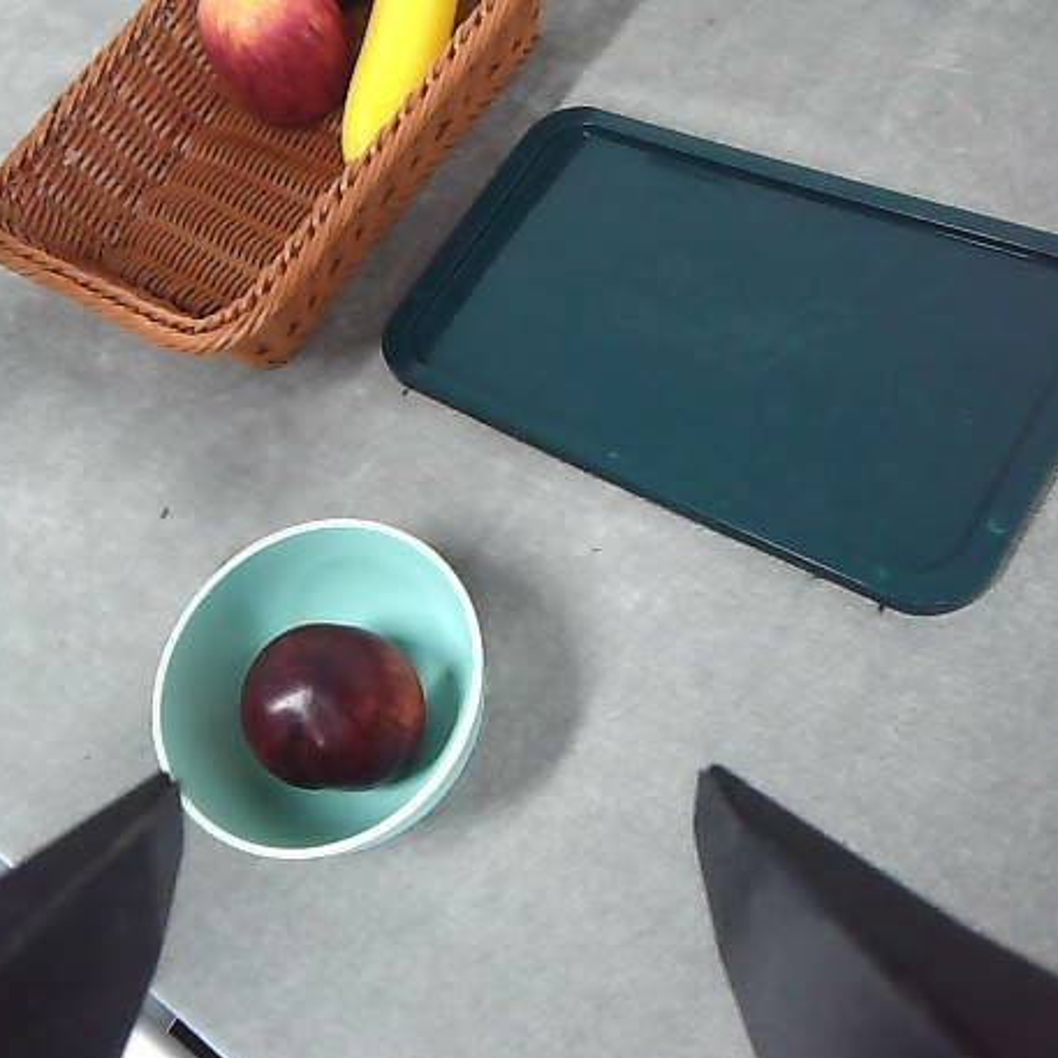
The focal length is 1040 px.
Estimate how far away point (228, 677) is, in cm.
38.8
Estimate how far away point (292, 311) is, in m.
0.461
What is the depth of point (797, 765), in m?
0.351
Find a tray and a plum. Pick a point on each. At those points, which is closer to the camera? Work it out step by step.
Tray: pixel (765, 348), depth ≈ 41.8 cm
Plum: pixel (336, 707), depth ≈ 34.5 cm
Compare the depths: 34.5 < 41.8
Closer to the camera: plum
